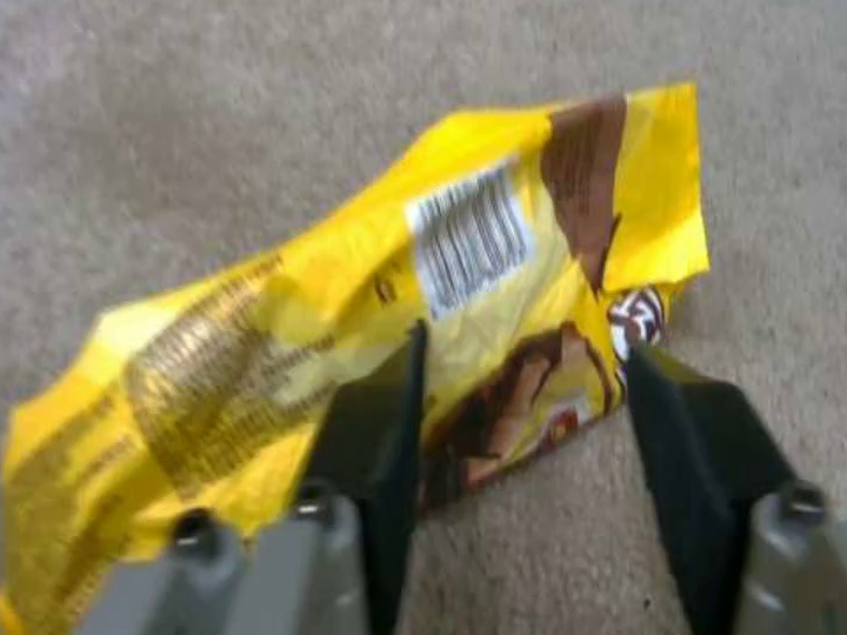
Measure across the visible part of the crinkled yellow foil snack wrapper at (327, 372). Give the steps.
Actual size ≈ 17.4 cm
Opposite edges: (3, 546), (698, 176)
Size in pixels = √((698 − 3)² + (546 − 176)²) = 787 px
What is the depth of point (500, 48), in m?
0.251
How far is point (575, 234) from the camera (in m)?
0.152
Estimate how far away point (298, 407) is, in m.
0.117
